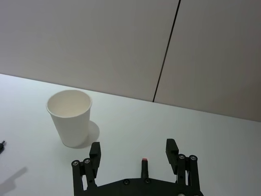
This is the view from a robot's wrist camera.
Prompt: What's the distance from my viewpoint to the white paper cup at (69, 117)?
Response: 11.7in

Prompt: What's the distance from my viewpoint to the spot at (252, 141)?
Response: 18.5in

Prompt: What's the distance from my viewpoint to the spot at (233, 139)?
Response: 18.3in

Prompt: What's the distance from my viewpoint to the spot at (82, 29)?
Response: 16.8in

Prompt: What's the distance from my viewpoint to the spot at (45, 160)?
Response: 13.7in

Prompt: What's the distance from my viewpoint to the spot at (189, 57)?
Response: 17.1in

